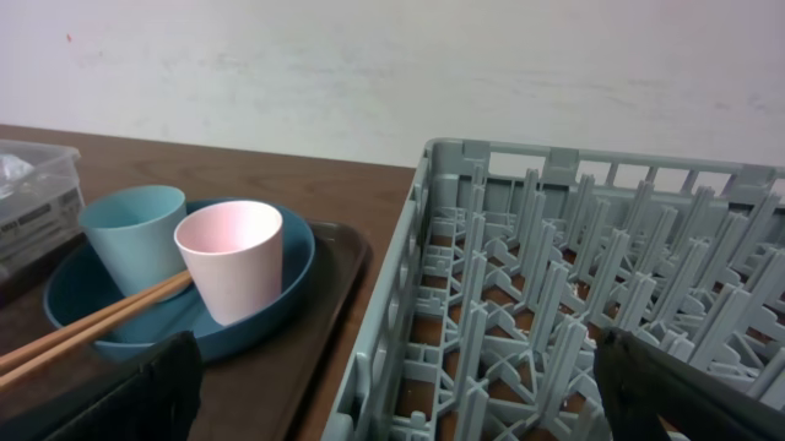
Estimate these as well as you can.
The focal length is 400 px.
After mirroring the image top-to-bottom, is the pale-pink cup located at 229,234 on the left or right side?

left

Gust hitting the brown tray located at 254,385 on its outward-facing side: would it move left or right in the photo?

right

